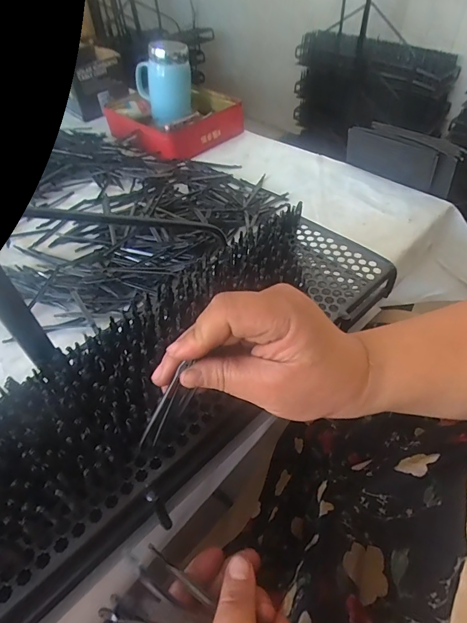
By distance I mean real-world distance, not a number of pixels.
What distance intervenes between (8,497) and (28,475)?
1.4 cm

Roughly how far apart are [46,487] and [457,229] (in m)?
0.62

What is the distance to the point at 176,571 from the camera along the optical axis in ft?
0.81

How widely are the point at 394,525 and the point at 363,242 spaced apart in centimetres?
38.2

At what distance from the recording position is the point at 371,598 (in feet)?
0.85

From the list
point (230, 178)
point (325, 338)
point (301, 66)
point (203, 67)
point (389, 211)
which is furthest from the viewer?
point (203, 67)

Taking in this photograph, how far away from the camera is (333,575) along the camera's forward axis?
10.50 inches

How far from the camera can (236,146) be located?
2.431 ft

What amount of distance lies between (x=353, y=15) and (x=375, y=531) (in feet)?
5.04

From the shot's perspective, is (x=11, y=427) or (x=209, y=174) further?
(x=209, y=174)

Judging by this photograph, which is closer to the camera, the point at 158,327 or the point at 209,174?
the point at 158,327

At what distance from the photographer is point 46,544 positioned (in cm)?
24.2

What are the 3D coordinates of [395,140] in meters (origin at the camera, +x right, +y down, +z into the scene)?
(0.251, -0.264, 0.596)

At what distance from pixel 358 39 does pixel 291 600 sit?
64.14 inches

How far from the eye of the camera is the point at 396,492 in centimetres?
30.7

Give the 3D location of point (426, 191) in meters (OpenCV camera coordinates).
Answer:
(0.307, -0.190, 0.612)

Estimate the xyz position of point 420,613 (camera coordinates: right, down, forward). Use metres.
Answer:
(0.107, 0.174, 0.222)

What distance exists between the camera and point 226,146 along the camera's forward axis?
75.1 cm

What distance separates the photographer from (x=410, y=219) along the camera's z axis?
1.845 feet

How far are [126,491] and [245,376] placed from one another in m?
0.12

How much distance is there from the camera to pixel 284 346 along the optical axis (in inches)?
8.50

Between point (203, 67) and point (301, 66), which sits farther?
point (203, 67)

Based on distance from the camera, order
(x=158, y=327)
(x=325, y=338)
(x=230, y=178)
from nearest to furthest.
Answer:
(x=325, y=338) → (x=158, y=327) → (x=230, y=178)
